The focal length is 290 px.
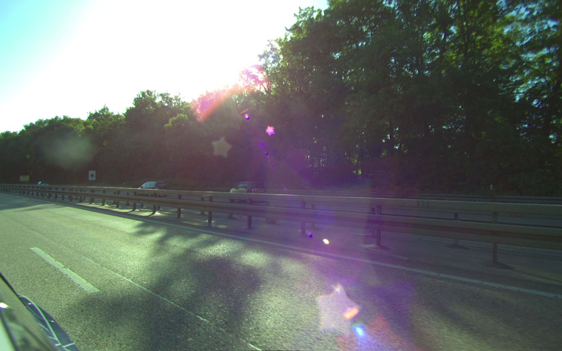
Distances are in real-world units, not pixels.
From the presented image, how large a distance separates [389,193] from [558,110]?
475 inches

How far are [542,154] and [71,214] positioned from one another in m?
27.2

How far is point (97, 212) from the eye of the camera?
43.9 feet

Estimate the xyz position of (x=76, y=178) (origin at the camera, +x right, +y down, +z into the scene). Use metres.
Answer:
(-44.85, 0.90, 65.53)

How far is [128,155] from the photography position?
48.6 m

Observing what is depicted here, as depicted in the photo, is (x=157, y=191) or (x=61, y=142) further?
(x=61, y=142)

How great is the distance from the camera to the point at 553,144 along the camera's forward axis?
1855cm

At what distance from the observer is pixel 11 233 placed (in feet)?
27.4

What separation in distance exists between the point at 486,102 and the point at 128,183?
5221 cm

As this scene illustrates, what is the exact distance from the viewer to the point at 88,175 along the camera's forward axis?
5896 centimetres

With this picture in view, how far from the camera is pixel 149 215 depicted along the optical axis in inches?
499

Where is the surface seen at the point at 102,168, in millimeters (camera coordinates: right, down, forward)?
(-34300, -1240, 57471)

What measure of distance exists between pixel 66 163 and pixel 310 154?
7192 cm

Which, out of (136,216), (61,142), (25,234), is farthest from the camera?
(61,142)

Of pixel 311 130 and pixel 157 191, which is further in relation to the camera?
pixel 311 130

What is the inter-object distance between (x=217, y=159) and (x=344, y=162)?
14011 millimetres

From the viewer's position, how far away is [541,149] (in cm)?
1734

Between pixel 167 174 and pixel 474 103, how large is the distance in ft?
125

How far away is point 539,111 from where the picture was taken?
19.4 metres

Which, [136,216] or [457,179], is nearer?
[136,216]

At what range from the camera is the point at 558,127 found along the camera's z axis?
19078 millimetres

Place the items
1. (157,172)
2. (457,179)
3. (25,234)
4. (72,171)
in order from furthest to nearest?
(72,171) > (157,172) > (457,179) > (25,234)

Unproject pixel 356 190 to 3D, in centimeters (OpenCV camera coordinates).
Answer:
(657, 128, 2407)
